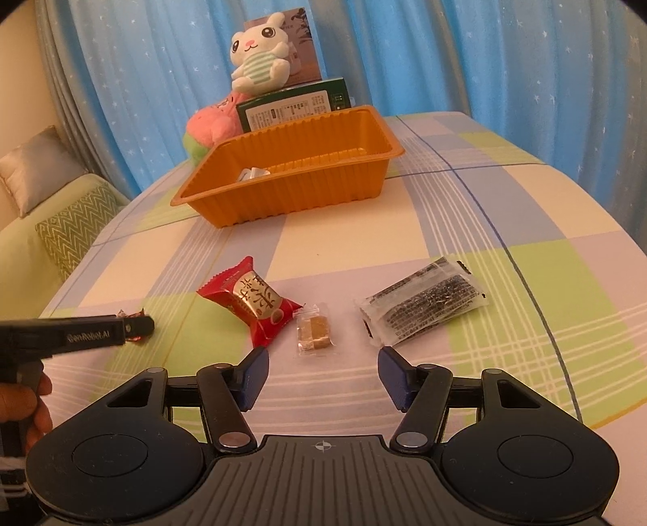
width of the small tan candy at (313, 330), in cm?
Approximately 2.3 cm.

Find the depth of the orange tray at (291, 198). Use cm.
That's 33.5 cm.

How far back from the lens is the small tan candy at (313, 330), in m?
About 0.199 m from the camera.

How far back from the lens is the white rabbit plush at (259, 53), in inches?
Maybe 17.2 in.

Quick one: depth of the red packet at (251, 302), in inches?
I'd say 8.1 in.

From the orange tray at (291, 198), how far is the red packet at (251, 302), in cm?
I'd say 16.9 cm.

